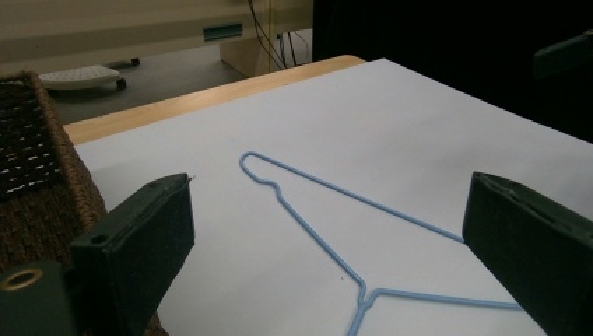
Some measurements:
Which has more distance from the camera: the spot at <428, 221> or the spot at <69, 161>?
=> The spot at <428, 221>.
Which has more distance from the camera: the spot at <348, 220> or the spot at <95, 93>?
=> The spot at <95, 93>.
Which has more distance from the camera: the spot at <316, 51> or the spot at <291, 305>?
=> The spot at <316, 51>.
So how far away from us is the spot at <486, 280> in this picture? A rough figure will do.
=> 27 centimetres.
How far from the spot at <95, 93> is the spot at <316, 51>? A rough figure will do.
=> 119 centimetres.
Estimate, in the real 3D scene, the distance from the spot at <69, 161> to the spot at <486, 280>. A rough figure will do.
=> 33 centimetres.
